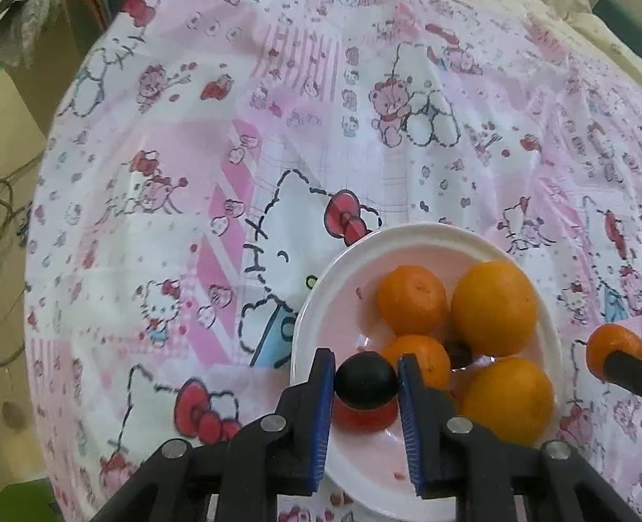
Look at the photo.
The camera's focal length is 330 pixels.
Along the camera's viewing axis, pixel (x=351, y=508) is 15.8 centimetres out.
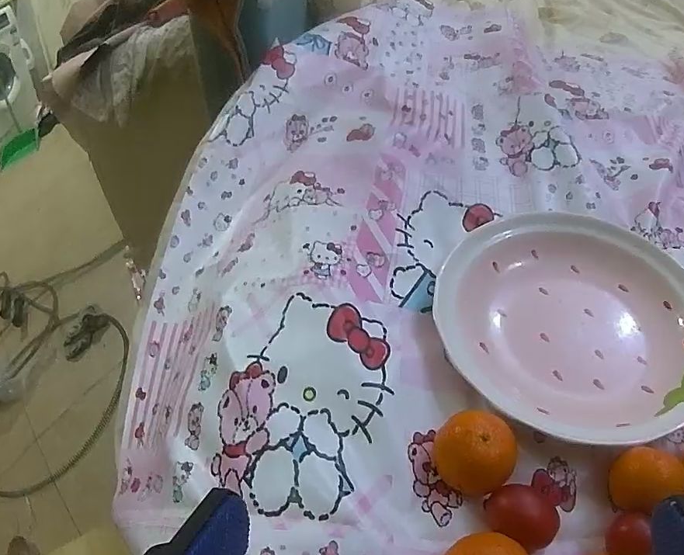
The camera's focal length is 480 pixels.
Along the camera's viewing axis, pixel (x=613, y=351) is 27.9 centimetres out.
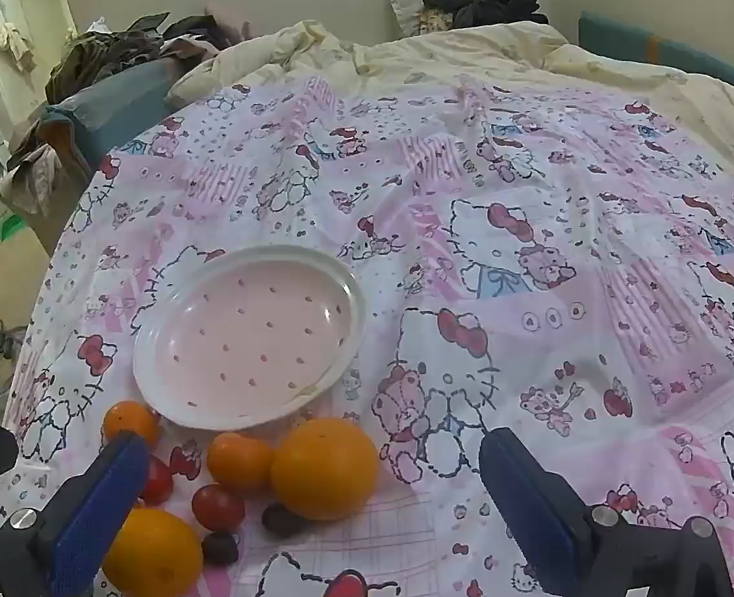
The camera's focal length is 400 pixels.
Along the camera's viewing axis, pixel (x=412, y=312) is 31.4 centimetres out.
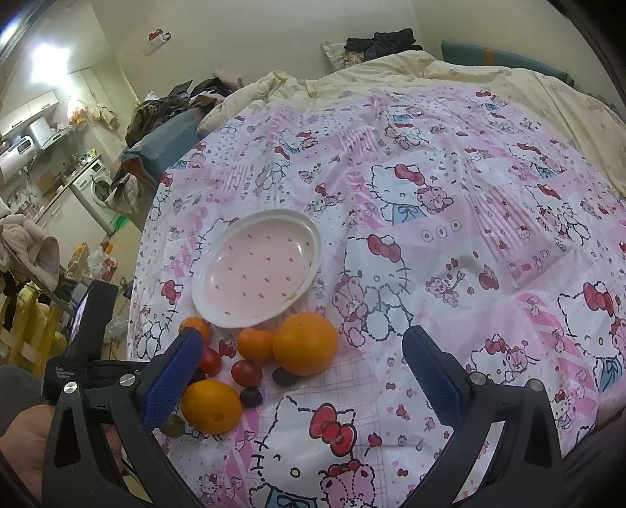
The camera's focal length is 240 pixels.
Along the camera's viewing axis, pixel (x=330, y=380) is 20.9 centimetres out.
